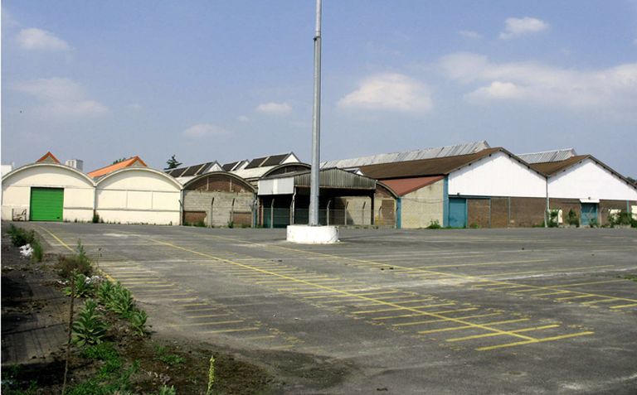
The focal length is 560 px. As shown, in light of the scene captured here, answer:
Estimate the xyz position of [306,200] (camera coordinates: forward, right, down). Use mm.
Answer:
(54469, -1172, 323)

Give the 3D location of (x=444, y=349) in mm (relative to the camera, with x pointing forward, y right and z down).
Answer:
(7918, 1779, 2161)

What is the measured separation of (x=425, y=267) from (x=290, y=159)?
2140 inches

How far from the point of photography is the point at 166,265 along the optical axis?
17906 millimetres

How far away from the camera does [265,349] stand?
25.6 ft

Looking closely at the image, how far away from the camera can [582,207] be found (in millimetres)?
67188

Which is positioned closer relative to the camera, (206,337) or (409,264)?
(206,337)

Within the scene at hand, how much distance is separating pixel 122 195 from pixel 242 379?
49.5 meters

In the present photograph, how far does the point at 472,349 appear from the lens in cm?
797

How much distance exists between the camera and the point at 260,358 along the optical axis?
24.1 feet

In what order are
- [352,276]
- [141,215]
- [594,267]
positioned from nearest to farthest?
[352,276], [594,267], [141,215]

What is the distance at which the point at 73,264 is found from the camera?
14359 millimetres

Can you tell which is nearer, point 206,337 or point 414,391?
point 414,391

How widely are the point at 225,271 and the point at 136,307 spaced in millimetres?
6808

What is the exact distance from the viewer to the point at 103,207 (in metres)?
51.5

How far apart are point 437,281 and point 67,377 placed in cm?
1101

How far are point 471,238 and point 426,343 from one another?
102 ft

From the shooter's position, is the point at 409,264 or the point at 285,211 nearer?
the point at 409,264

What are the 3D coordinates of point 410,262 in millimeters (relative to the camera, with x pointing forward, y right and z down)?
(20109, 3326, 2327)

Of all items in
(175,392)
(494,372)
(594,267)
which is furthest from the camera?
(594,267)

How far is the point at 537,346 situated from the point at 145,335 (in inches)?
226

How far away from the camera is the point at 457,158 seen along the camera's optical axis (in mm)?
64188

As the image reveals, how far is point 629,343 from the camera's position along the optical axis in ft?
27.7
